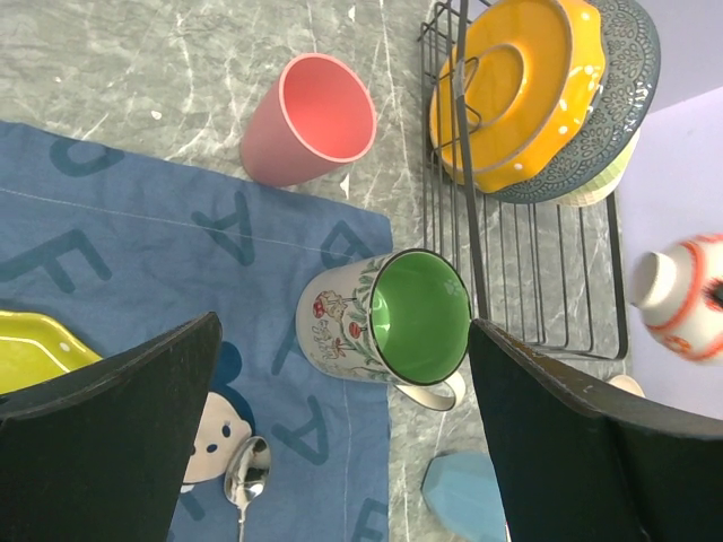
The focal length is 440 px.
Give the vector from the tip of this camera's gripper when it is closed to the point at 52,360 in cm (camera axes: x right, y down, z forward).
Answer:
(-18.2, 3.6, 11.8)

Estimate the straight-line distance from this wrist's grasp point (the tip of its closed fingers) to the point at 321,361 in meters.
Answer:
0.23

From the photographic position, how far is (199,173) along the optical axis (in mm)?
350

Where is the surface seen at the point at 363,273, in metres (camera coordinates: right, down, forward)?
(0.002, 0.000, 0.322)

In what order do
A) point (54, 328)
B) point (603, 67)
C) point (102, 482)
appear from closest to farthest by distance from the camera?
1. point (102, 482)
2. point (54, 328)
3. point (603, 67)

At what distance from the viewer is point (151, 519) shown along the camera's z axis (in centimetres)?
10.4

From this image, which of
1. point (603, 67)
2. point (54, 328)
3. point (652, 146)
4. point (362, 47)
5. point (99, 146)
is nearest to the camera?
point (54, 328)

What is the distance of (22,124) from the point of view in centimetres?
28.5

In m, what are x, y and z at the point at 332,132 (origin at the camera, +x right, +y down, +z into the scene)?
(-0.022, -0.114, 0.356)

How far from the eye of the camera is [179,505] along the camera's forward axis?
1.004 ft

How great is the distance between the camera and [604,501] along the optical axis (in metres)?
0.07

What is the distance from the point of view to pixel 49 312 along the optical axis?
274mm

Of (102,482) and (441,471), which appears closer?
(102,482)

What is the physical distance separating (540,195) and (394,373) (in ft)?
0.83

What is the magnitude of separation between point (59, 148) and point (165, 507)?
279mm

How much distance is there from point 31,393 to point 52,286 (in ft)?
0.78

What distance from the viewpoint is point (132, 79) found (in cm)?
33.1

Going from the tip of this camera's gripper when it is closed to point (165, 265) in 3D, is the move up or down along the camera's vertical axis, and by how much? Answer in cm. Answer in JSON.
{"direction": "up", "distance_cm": 2.4}

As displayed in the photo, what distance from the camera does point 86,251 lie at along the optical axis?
11.45 inches

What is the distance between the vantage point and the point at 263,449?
33.6 cm

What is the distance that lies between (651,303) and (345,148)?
28.9 cm

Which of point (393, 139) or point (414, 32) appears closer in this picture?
point (393, 139)

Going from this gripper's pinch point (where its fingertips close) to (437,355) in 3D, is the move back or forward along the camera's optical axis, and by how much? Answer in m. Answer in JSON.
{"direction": "forward", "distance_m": 0.205}

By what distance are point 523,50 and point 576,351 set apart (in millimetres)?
436

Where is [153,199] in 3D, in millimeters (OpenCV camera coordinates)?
(-152, -55, 324)

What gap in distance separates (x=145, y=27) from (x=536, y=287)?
1.748 feet
